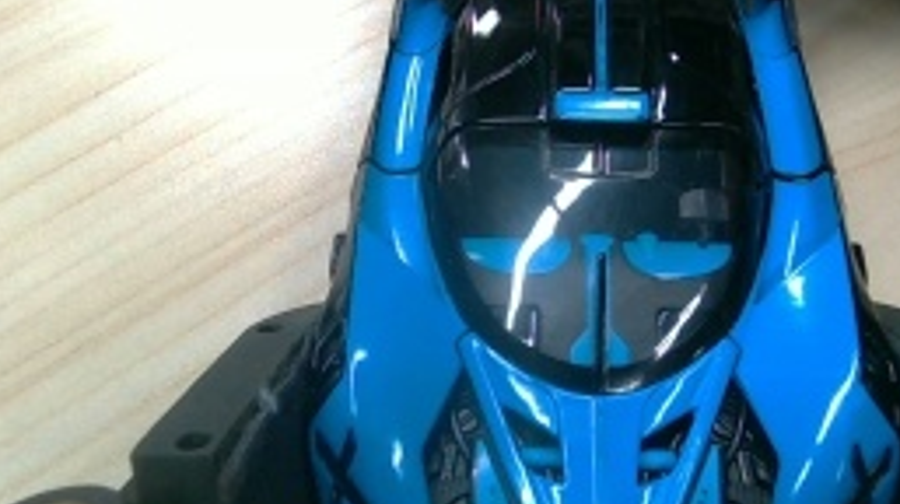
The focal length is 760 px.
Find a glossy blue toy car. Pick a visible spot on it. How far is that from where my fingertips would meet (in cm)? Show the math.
Where the fingertips would meet: at (580, 355), depth ≈ 11.4 cm
Glossy blue toy car: at (604, 453), depth ≈ 7.5 cm
Forward = object depth − fingertip depth = 7.5 − 11.4 = -3.9 cm
Right of the fingertips ≈ -0.1 cm
Down from the fingertips ≈ 0.7 cm
Distance = √(forward² + right² + down²) = √((-3.9)² + (-0.1)² + 0.7²) = 4.0 cm
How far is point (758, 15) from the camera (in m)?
0.10
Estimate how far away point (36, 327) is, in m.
0.12
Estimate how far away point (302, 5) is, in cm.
15.5
